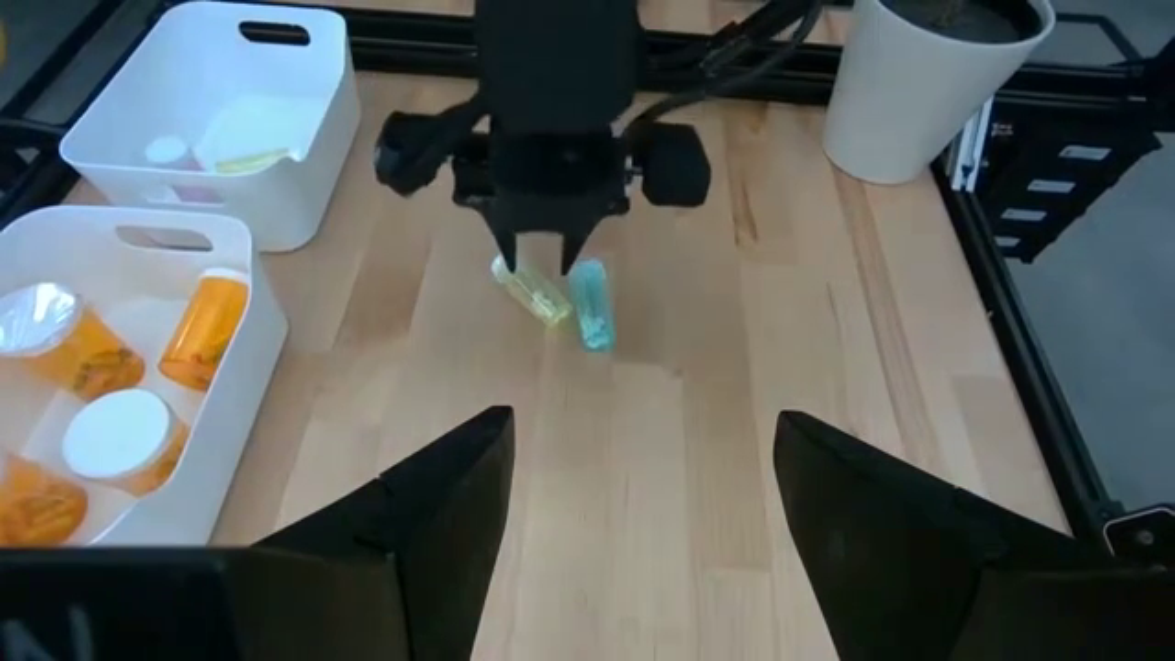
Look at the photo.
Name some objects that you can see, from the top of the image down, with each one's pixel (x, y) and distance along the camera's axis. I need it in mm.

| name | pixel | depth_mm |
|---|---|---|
| white plant pot | [902, 90] | 444 |
| white plastic bin | [250, 112] | 511 |
| small white bottle | [173, 153] | 397 |
| white plastic bin | [138, 268] | 380 |
| orange pill bottle | [48, 327] | 314 |
| orange pill bottle | [197, 347] | 345 |
| orange pill bottle | [131, 441] | 284 |
| orange pill bottle | [39, 507] | 297 |

